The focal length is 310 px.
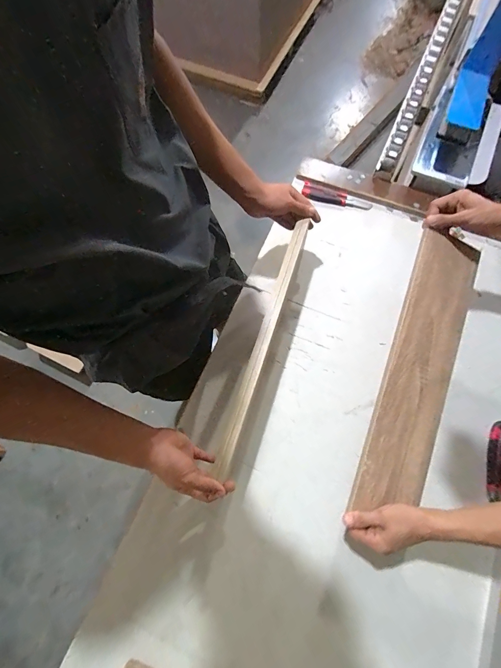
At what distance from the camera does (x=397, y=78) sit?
2107 mm

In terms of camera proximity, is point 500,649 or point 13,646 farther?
point 13,646

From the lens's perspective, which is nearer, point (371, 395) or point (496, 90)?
point (371, 395)

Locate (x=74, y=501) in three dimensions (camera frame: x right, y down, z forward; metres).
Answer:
(-0.774, 0.733, 1.377)

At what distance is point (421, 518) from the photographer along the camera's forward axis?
1.607 feet

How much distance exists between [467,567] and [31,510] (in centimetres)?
157.3

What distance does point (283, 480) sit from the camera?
61.7 centimetres

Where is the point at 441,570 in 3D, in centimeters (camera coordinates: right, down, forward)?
(35.6, 44.1, 58.4)

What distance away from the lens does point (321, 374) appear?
0.69 m

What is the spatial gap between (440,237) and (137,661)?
0.92 meters

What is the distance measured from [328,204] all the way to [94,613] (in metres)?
1.02

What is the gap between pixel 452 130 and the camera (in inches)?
32.60

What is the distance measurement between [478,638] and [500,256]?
0.78 m

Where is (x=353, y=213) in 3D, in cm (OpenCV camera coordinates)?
(27.1, -31.9, 82.7)

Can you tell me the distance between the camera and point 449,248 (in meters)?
0.61

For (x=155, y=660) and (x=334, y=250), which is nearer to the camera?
(x=155, y=660)

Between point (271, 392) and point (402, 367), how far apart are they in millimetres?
266

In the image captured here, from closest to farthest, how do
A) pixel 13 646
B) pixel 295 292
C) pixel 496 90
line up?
pixel 295 292, pixel 496 90, pixel 13 646

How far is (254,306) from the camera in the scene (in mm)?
739

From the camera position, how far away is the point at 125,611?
559mm

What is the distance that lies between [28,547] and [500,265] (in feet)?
6.36

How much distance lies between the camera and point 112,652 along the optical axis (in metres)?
0.52

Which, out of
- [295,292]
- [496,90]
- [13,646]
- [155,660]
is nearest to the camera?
[155,660]
